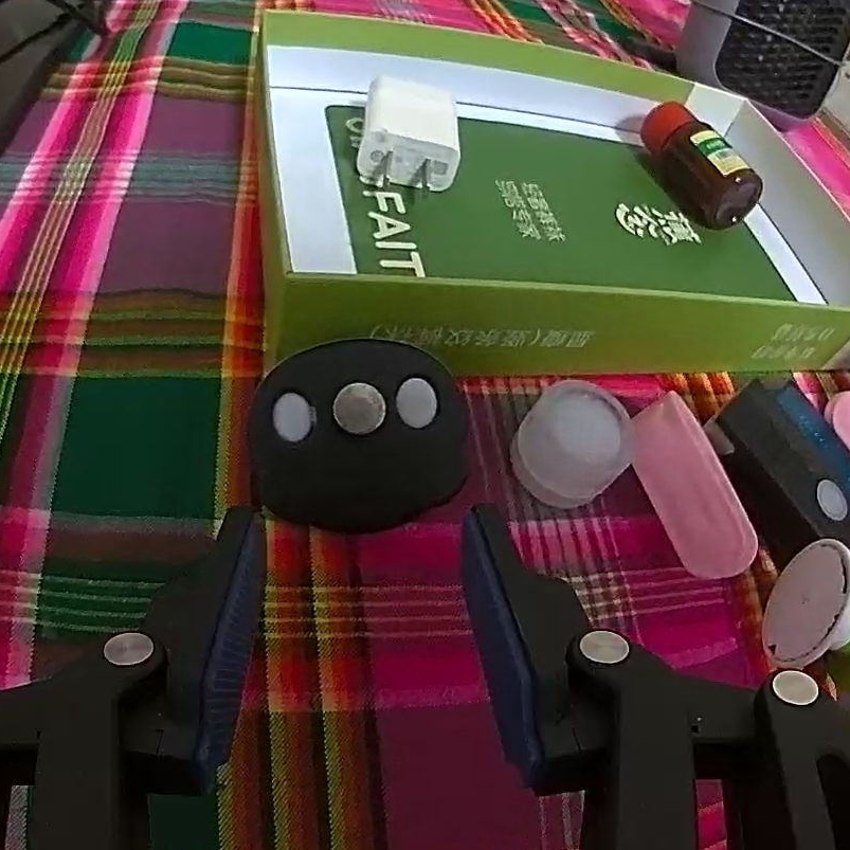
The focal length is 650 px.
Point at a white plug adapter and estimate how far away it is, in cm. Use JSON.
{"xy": [409, 144], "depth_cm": 20.3}
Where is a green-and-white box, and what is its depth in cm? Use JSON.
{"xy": [556, 259], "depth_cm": 20.5}
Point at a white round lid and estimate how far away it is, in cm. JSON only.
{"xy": [814, 608], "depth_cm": 11.8}
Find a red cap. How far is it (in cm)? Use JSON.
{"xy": [667, 115], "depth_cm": 24.4}
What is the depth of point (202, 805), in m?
0.096
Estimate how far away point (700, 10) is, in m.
0.307
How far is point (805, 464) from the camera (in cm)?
14.5
